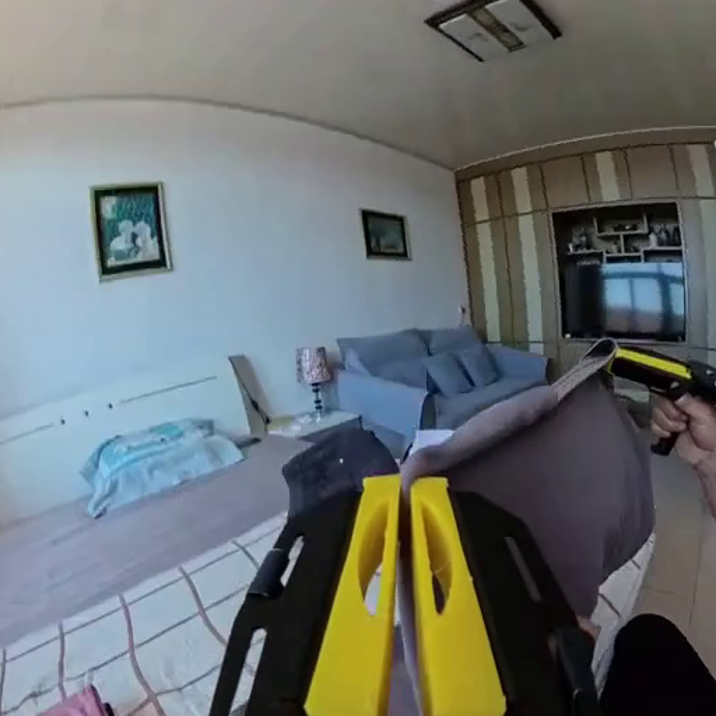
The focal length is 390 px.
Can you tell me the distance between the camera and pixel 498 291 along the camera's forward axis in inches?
172.97

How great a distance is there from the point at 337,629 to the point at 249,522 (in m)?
1.26

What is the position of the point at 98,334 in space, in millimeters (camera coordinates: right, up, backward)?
(-1494, 228, -2065)

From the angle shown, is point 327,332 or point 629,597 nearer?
point 629,597

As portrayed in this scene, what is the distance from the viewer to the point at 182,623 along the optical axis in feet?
2.24

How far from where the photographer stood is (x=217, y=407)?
2421 mm

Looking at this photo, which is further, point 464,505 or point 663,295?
point 663,295

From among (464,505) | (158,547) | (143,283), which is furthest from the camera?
(143,283)

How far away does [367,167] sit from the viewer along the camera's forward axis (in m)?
3.63

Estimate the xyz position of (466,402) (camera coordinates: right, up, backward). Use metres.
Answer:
(0.859, -0.327, -3.051)

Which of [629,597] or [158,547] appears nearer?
[629,597]

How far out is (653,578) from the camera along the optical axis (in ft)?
4.11

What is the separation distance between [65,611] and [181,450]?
1.16 meters

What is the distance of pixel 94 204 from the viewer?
6.801ft

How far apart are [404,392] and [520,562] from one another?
2431 mm

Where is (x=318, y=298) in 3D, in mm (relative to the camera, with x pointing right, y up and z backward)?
(-311, 473, -3147)

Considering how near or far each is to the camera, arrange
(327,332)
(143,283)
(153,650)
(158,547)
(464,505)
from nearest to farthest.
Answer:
(464,505), (153,650), (158,547), (143,283), (327,332)

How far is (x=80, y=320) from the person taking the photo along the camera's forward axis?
2.00 metres

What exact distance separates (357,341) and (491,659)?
307.9 centimetres

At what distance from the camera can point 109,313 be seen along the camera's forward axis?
2.12 m

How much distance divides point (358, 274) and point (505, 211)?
2.04 metres

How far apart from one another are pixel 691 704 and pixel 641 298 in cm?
410.6

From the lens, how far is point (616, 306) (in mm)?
3622
